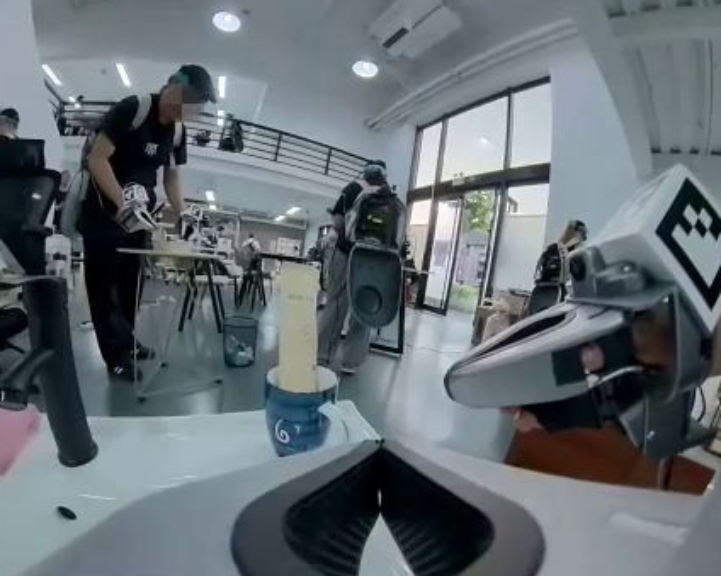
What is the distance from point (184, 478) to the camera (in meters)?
0.178

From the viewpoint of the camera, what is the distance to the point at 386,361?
201.4 cm

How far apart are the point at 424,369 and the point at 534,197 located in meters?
3.285

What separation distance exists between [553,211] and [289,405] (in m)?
3.814

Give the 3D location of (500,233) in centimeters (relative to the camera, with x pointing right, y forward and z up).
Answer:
(227.0, 383.7, 93.7)

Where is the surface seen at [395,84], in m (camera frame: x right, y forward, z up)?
(0.708, 5.227, 4.799)

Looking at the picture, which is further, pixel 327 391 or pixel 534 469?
pixel 534 469

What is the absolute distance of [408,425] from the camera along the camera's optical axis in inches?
44.39

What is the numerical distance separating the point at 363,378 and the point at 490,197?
12.834ft

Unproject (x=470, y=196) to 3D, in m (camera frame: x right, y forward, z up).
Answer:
(1.981, 4.399, 1.734)

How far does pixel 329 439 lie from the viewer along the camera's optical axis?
0.231m

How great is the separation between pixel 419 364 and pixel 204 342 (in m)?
1.681

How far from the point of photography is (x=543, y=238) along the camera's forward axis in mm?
3202

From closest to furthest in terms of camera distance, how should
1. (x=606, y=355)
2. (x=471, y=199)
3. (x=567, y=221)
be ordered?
(x=606, y=355) < (x=567, y=221) < (x=471, y=199)

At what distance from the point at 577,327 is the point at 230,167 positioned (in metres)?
6.191

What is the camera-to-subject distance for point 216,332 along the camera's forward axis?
6.612 ft

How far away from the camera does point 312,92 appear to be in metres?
5.326

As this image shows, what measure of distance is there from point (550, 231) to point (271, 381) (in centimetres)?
372.0

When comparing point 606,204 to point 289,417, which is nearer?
point 289,417

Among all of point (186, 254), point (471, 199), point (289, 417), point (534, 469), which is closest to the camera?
point (289, 417)

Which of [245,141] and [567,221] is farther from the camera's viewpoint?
[245,141]

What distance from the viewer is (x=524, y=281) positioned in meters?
3.408

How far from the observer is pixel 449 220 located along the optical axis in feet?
15.781
